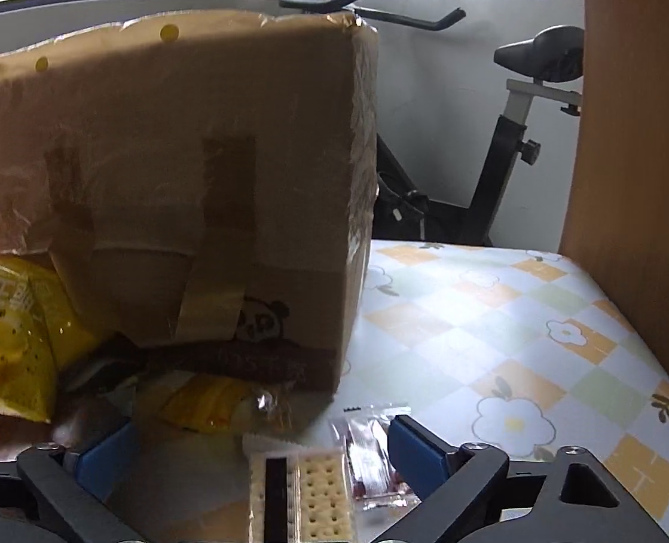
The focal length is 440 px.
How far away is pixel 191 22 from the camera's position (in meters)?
0.200

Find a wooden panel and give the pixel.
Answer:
(667, 138)

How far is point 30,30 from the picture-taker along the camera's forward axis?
0.894 metres

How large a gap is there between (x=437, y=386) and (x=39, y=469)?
26.8 centimetres

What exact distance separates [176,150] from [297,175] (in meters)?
0.068

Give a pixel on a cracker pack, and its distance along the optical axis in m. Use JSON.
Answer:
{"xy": [302, 491], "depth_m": 0.188}

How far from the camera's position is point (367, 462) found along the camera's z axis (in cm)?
23.3

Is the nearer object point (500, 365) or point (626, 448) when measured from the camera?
point (626, 448)

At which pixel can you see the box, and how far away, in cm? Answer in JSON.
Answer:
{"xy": [177, 174], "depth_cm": 23.2}

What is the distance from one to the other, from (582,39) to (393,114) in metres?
0.825

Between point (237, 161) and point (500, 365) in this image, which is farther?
point (500, 365)

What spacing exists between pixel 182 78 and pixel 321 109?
74 mm

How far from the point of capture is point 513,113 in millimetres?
884

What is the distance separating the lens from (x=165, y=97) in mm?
214

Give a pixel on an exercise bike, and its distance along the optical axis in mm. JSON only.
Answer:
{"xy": [494, 150], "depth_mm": 943}

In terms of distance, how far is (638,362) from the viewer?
32.9cm

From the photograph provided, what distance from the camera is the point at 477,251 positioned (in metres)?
0.541

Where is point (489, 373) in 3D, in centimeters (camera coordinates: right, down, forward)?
(11.6, 7.2, 31.3)

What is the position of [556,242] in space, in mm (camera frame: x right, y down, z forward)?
(625, -93, 1146)

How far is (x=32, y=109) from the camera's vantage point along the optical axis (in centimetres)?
22.2

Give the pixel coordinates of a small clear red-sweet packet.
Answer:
(374, 461)

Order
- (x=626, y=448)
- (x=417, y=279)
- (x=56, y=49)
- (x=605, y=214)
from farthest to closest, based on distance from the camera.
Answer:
(x=605, y=214), (x=417, y=279), (x=626, y=448), (x=56, y=49)
